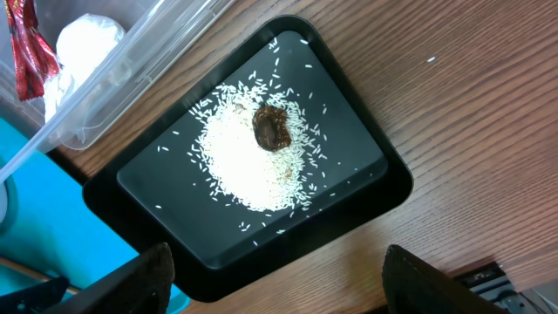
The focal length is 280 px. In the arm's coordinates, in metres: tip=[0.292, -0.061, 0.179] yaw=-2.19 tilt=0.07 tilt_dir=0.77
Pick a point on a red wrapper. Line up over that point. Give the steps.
Red wrapper: at (36, 62)
Going straight down, the gripper lands at: (290, 113)
Error right in the image ≈ -0.212 m
Error up in the image ≈ 0.048 m
Image right, in the arm's axes = (cos(yaw), sin(yaw)) = (cos(-2.19), sin(-2.19)) = (-0.580, -0.814)
Image up, in the arm's axes = (-sin(yaw), cos(yaw)) = (0.814, -0.580)
Move = error right × image right + error up × image up = -0.212 × (-0.580, -0.814) + 0.048 × (0.814, -0.580) = (0.162, 0.145) m
New position = tip + move = (0.292, -0.061) + (0.162, 0.145) = (0.454, 0.084) m
Distance to move = √(0.162² + 0.145²) = 0.217 m
Lined up to begin with (within 0.02 m)? 0.217 ≥ 0.02, so no
